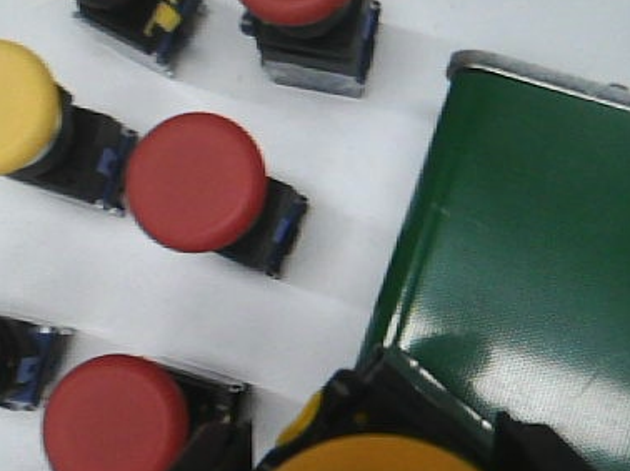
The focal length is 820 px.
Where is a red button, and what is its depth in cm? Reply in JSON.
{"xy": [197, 170], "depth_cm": 21.6}
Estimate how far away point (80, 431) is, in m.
0.214
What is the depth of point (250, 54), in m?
0.297
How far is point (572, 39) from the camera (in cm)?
29.0
